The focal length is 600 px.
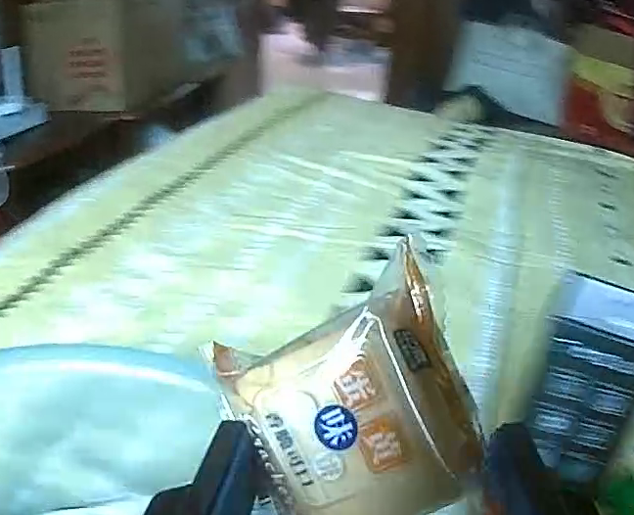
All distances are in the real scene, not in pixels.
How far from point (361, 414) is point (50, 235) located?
68.1 cm

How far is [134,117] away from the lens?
1623 mm

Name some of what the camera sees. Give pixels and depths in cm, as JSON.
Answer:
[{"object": "orange snack packet", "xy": [354, 438], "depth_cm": 10.8}, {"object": "black box", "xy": [599, 377], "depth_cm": 32.2}]

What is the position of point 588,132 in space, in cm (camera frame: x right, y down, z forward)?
(81.7, -39.2, 167.8)

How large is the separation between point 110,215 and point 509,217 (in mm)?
576

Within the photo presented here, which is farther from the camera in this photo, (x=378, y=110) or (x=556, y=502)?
(x=378, y=110)

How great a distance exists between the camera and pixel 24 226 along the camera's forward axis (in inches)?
27.98

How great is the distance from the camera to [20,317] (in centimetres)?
55.3

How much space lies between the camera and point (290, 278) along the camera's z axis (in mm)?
668

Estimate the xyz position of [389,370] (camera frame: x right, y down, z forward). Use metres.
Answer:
(0.013, 0.020, 0.107)

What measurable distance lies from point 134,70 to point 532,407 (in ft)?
5.01

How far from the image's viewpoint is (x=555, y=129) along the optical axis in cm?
174.1

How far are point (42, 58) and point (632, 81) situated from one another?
167.3 cm

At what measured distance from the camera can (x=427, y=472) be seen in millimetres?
104

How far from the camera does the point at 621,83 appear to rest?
154.8 cm

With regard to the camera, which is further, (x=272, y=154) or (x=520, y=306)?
(x=272, y=154)

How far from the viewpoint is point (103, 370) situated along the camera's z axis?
350mm
